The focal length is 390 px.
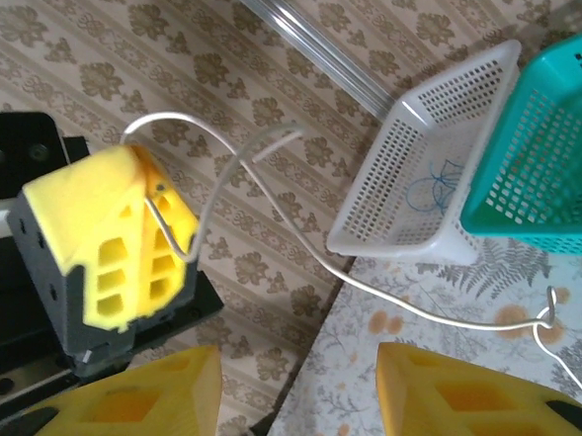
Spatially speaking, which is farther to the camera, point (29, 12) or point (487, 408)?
point (29, 12)

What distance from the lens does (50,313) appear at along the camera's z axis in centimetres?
12.9

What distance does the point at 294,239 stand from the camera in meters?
0.794

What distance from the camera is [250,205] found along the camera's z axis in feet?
2.488

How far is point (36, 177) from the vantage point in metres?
0.180

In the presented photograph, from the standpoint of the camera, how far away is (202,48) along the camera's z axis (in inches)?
28.69

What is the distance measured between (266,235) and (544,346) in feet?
1.648

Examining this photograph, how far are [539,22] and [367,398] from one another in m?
0.593

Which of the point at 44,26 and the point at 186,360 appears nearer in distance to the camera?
the point at 186,360

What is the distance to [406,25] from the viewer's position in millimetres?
672

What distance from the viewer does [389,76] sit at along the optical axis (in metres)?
0.806

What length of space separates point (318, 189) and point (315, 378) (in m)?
0.371

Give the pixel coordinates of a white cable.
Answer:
[386,297]

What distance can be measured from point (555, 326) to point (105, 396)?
438 mm

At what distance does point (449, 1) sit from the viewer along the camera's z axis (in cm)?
59.2

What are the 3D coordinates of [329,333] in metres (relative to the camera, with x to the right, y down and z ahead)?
(0.069, 0.208, 0.694)

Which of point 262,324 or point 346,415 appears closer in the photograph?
point 346,415

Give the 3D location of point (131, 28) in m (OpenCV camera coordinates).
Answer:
(-0.283, -0.337, 0.680)
